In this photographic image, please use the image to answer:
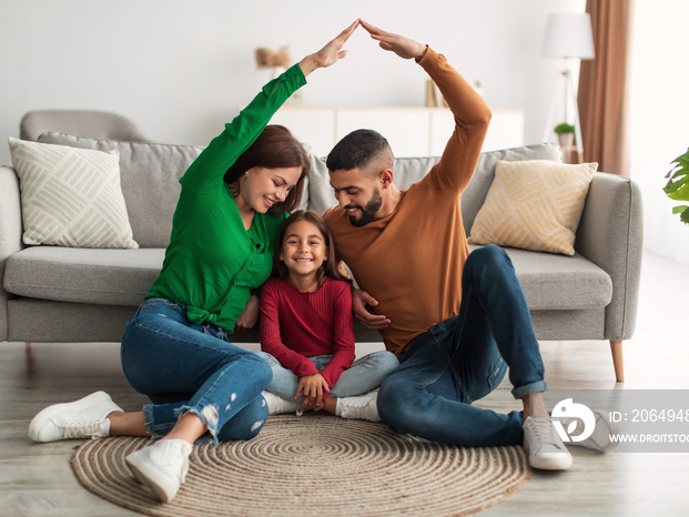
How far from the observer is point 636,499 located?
168 centimetres

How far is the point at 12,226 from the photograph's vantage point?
2.60m

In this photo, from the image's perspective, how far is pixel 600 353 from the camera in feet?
9.77

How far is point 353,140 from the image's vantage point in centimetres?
207

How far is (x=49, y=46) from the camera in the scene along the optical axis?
5646 millimetres

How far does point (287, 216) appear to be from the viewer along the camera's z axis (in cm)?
227

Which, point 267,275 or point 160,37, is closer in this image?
point 267,275

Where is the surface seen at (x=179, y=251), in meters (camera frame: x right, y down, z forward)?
(-0.43, -0.02, 2.08)

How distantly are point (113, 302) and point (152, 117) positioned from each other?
3637mm

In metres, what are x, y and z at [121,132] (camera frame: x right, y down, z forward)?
(-1.32, -0.75, 4.72)

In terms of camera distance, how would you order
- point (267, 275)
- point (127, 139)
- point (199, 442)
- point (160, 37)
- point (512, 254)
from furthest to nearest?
point (160, 37)
point (127, 139)
point (512, 254)
point (267, 275)
point (199, 442)

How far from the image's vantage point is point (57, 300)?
2470mm

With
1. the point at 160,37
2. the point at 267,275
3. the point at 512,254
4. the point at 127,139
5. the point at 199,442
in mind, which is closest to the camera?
the point at 199,442

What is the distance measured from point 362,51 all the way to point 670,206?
245 centimetres

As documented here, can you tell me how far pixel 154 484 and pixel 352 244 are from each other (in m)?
0.87

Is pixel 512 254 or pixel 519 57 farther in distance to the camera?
pixel 519 57

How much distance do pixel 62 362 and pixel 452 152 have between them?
1606mm

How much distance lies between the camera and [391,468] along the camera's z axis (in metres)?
1.82

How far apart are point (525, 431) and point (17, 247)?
173cm

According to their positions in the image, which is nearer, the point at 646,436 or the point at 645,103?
the point at 646,436

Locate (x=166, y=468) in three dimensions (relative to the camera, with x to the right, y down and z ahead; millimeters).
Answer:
(-351, 415, 1572)

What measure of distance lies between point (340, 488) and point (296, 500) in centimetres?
11

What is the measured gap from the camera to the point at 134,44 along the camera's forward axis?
5721 millimetres
